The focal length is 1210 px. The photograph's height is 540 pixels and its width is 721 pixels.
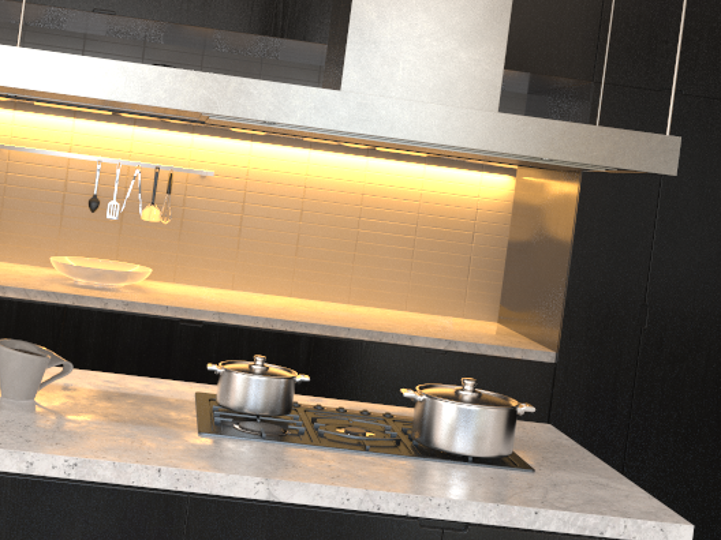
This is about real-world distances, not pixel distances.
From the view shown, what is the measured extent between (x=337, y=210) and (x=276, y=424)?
3.30m

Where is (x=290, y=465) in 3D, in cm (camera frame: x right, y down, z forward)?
(-16, 43, 271)

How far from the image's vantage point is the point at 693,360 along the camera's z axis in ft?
18.4

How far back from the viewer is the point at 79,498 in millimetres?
2512

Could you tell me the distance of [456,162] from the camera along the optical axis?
21.0ft

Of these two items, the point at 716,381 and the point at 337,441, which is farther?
the point at 716,381

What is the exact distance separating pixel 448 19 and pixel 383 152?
352cm

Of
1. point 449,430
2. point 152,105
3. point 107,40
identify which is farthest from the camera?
point 107,40

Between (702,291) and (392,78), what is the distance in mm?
3182

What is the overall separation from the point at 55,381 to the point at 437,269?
135 inches

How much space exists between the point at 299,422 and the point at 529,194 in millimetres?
3323

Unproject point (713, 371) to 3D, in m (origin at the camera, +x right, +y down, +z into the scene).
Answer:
(1.58, 0.45, 5.64)

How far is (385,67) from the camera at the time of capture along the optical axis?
2.82 meters

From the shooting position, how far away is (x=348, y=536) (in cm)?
260

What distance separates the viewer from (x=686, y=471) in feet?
18.6

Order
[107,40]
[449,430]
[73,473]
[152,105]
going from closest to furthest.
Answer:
[73,473], [152,105], [449,430], [107,40]

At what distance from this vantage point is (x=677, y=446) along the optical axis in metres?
5.65

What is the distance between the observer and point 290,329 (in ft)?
17.6

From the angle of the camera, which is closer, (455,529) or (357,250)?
(455,529)

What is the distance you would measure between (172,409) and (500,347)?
104 inches

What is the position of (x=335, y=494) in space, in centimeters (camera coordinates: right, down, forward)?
(-6, 47, 259)

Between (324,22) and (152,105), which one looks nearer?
(152,105)

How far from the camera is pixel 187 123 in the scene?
5.96m
